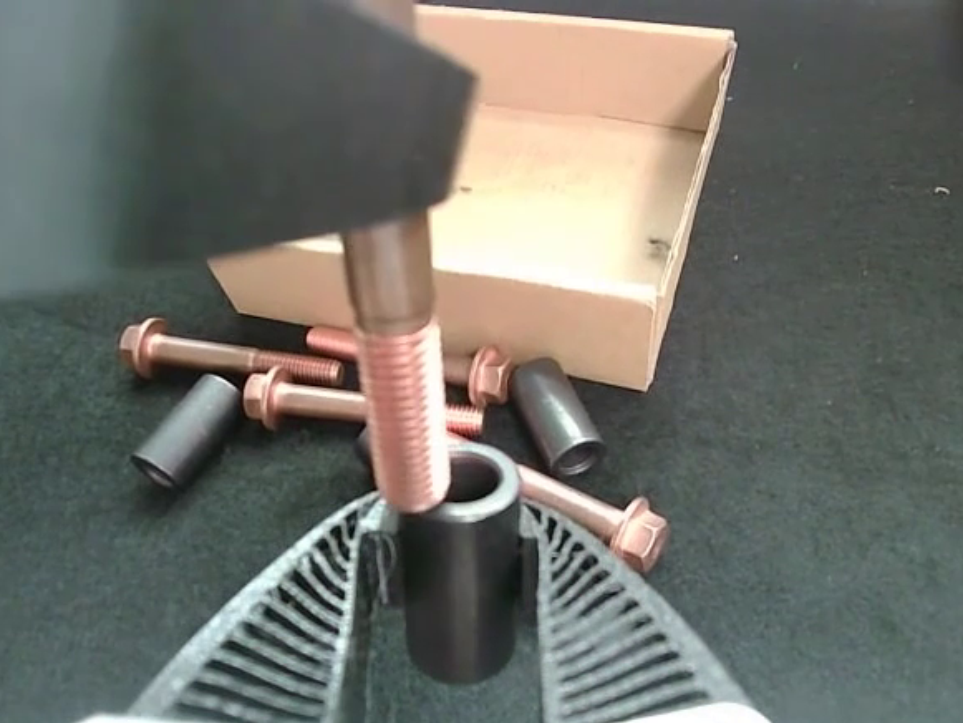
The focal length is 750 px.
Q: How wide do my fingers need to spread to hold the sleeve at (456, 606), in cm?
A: ~2 centimetres
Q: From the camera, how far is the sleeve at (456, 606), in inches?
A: ~5 inches
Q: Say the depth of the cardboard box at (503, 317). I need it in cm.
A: ~23 centimetres
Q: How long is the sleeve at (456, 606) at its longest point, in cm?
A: ~4 centimetres
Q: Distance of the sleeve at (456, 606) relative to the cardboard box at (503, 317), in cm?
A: ~13 centimetres
